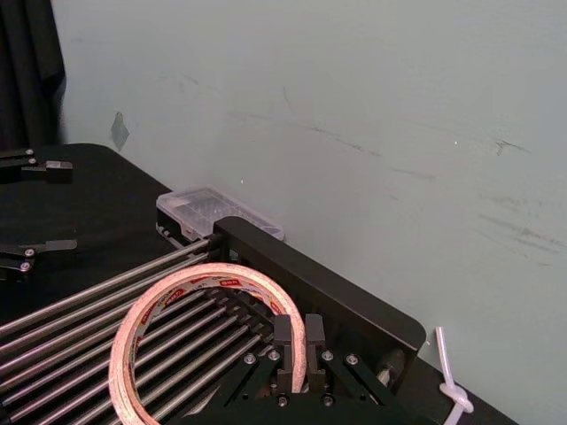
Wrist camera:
The spot at pixel (75,206) appears at a camera distance of 495 mm.
The distance from the camera to the spot at pixel (128,342) is 167 mm.
How much farther the spot at pixel (206,183) is than the spot at pixel (524,215) from the camera: 262 mm.
From the lens, the spot at pixel (481,131) is about 273 mm away.
Comparing the spot at pixel (391,34) with the spot at pixel (173,57), the nearer to the camera is the spot at pixel (391,34).
The 3D distance between the spot at pixel (481,131) and the spot at pixel (391,34) comes to 114 mm.
